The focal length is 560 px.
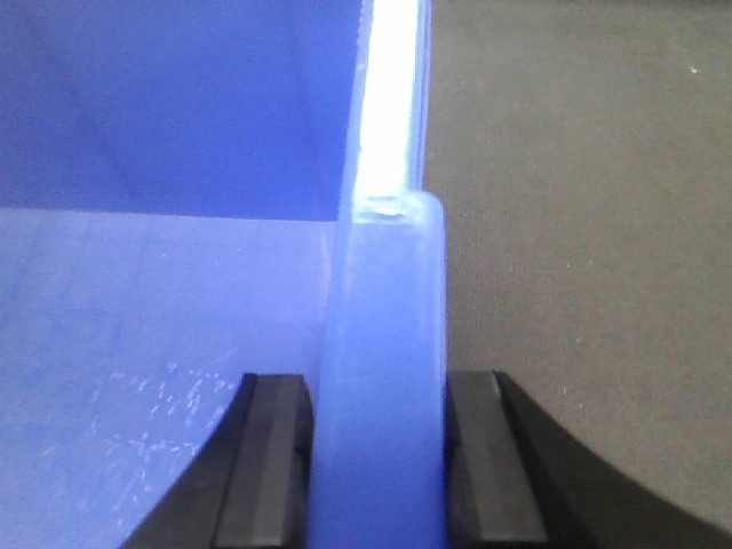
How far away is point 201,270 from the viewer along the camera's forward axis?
314mm

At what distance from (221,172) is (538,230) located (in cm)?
35.4

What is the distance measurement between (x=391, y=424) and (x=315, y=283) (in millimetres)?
222

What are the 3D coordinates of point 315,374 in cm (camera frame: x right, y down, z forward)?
(-2.6, 6.2, 29.7)

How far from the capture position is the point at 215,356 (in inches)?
11.35

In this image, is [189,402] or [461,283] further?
[461,283]

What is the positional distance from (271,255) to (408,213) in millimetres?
215

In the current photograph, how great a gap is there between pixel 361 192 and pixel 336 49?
0.13 m

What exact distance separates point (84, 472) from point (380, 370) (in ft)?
0.73

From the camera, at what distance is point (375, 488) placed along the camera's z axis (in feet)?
0.31

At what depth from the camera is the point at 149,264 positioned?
31.8 cm

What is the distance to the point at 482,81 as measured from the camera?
0.71 m

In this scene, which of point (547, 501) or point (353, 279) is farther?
point (353, 279)

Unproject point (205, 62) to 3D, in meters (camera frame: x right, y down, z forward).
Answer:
(-0.065, -0.079, 0.233)

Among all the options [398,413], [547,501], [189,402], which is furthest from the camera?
[189,402]

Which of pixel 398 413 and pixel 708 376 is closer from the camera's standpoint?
pixel 398 413

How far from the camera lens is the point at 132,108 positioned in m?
0.26

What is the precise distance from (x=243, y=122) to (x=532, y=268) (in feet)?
1.12

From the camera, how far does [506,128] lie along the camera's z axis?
0.65 meters

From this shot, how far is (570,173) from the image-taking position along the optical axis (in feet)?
1.98

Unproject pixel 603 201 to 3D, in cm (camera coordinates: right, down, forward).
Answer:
(24.0, -5.5, 57.7)

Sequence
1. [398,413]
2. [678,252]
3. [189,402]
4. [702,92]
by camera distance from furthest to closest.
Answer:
[702,92]
[678,252]
[189,402]
[398,413]

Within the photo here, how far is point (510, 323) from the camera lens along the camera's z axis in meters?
0.49
